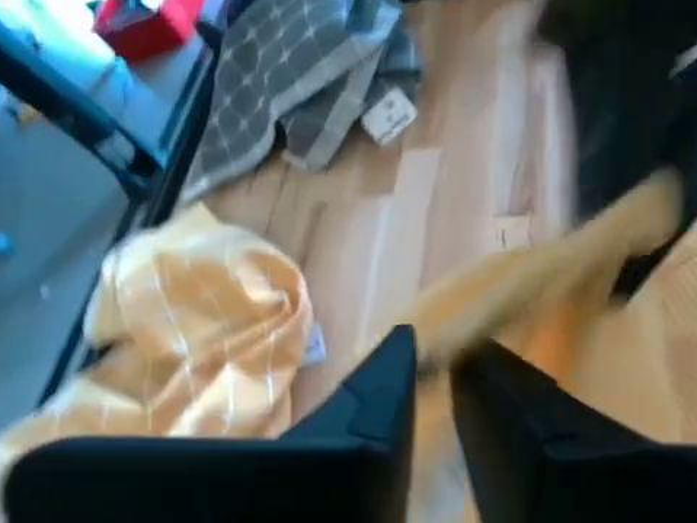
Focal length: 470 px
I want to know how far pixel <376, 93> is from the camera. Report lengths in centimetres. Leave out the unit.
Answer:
47.0
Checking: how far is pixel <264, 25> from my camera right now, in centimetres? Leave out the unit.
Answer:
49.2
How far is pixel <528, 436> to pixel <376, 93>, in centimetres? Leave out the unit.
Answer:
45.4
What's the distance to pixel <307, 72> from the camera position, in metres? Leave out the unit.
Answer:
0.450
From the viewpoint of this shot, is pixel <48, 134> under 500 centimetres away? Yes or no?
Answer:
Yes.
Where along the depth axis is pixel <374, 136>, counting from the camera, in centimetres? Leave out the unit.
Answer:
47.5
